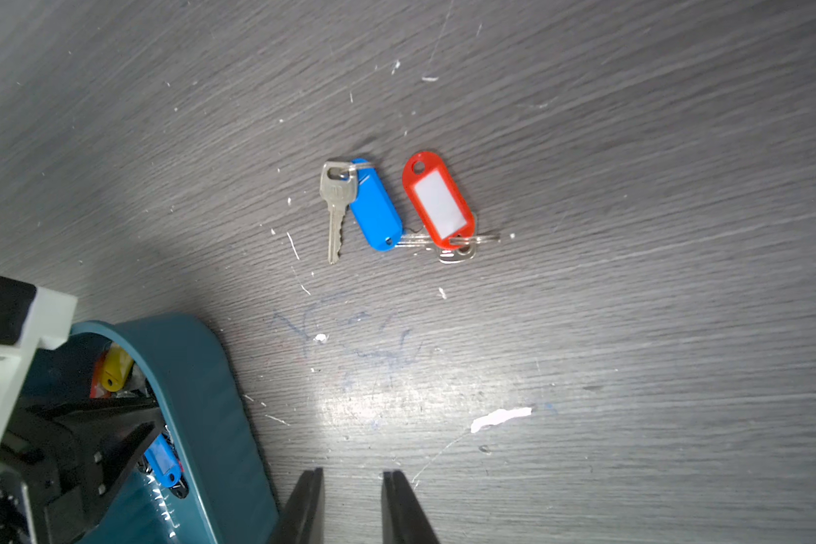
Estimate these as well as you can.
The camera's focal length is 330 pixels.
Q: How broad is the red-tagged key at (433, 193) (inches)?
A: I'd say 0.9 in.
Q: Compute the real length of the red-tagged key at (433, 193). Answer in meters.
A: Roughly 0.045 m at its longest.
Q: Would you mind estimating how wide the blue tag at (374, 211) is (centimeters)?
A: About 2.1 cm across.
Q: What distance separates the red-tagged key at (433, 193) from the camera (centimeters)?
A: About 16.6 cm from the camera.
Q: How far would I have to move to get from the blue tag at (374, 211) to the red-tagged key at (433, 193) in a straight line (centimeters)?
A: 3.2 cm
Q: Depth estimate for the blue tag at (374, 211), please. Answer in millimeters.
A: That's 177 mm.
